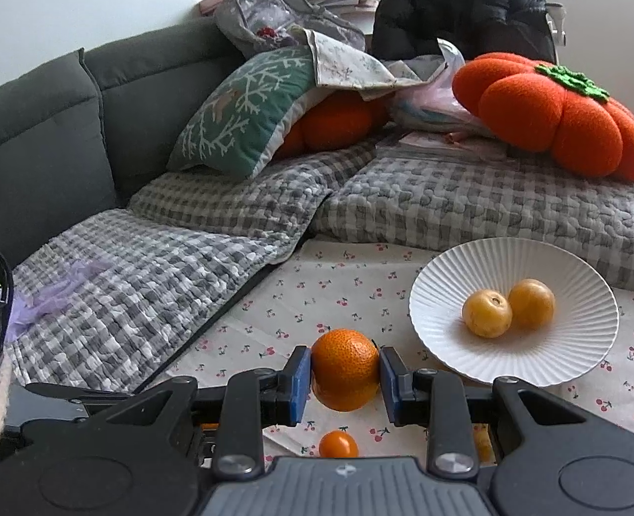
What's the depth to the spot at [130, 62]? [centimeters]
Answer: roughly 79.6 cm
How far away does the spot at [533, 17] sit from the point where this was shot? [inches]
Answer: roughly 30.6 in
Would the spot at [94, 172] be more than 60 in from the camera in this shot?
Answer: no
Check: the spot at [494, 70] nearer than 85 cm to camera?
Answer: yes
